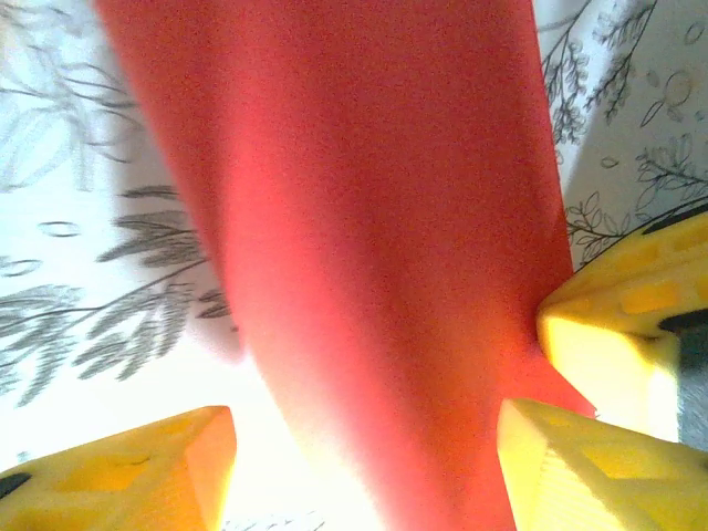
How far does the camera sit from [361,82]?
91 millimetres

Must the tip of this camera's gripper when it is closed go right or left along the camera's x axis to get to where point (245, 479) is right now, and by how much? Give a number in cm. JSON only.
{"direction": "left", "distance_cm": 3.0}

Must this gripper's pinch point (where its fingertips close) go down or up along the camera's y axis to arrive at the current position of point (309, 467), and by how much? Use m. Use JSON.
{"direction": "down", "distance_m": 0.017}

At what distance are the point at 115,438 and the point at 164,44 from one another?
7.2cm

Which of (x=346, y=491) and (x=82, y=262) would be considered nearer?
(x=82, y=262)

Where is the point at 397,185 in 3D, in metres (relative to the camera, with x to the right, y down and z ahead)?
(0.009, -0.019, 0.099)

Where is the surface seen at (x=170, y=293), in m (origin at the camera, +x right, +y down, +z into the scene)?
(-0.039, 0.006, 0.090)

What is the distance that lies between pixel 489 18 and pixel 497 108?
20 mm

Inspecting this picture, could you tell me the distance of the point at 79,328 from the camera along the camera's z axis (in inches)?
3.41

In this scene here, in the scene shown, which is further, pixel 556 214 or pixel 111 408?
pixel 556 214

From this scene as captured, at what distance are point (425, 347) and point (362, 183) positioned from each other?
4.5cm

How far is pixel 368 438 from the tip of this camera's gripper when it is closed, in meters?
0.02

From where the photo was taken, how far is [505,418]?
0.09 meters

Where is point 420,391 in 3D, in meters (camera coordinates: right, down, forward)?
(0.017, 0.033, 0.114)

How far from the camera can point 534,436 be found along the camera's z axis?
75 mm

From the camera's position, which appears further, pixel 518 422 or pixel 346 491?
pixel 346 491

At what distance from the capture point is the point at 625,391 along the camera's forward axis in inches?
3.64

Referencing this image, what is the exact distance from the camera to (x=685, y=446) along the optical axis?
69 mm

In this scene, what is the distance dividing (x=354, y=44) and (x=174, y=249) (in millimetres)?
56

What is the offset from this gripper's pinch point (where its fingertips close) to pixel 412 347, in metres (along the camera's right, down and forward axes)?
(0.012, -0.013, 0.016)

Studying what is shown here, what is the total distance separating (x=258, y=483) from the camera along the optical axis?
0.11m

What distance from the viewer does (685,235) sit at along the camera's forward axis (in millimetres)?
103

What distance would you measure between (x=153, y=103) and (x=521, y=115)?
3.22 inches

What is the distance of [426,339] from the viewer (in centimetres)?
11.1

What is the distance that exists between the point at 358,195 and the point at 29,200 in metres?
0.06
